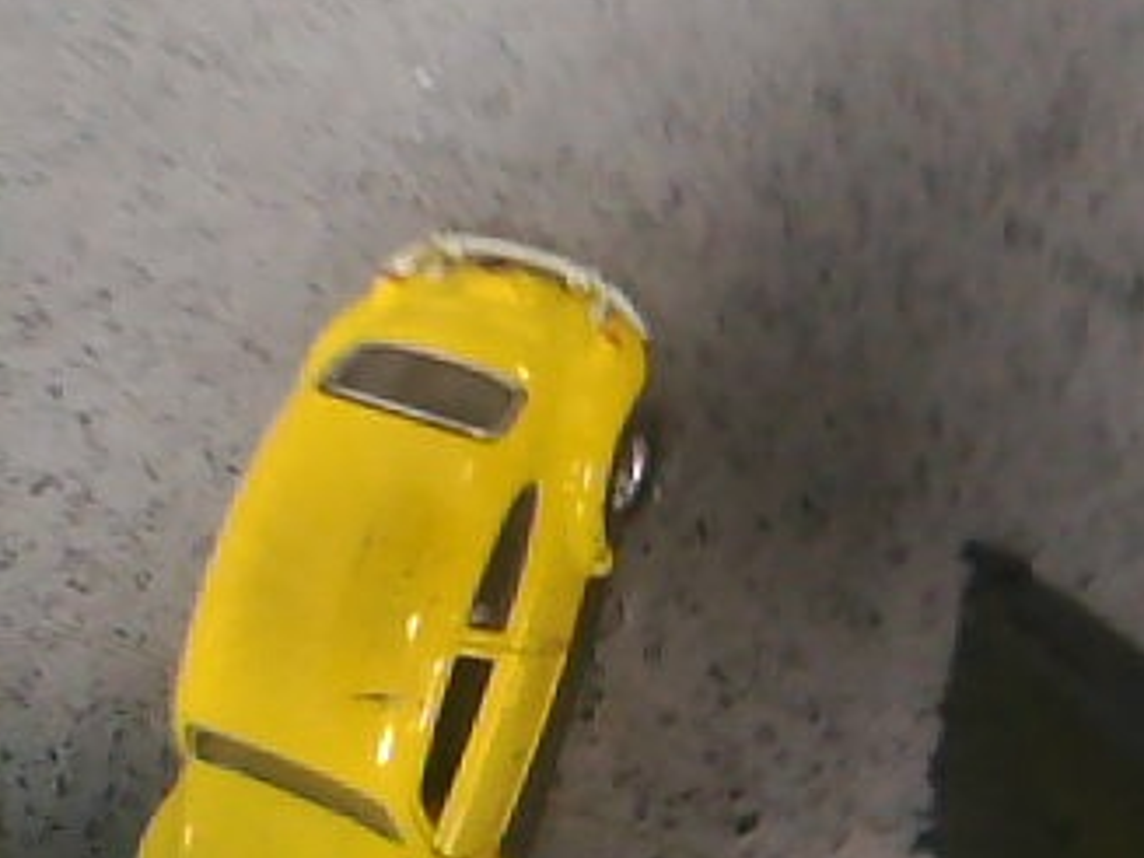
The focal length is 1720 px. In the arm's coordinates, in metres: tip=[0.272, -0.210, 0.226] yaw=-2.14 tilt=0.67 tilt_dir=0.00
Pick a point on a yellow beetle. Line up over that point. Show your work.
Yellow beetle: pixel (456, 457)
Going straight down, the gripper lands at: (757, 731)
Offset right in the picture ≈ -0.027 m
Offset up in the picture ≈ 0.031 m
Picture right, in the arm's axes = (cos(yaw), sin(yaw)) = (cos(-2.14), sin(-2.14)) = (-0.539, -0.842)
Picture up, in the arm's axes = (-sin(yaw), cos(yaw)) = (0.842, -0.539)
Move = offset right × picture right + offset up × picture up = -0.027 × (-0.539, -0.842) + 0.031 × (0.842, -0.539) = (0.041, 0.006) m
Target = tip + move = (0.272, -0.210) + (0.041, 0.006) = (0.313, -0.204) m
Distance to move = √(0.041² + 0.006²) = 0.041 m
Lined up before the move (within 0.02 m)? 0.041 ≥ 0.02, so no
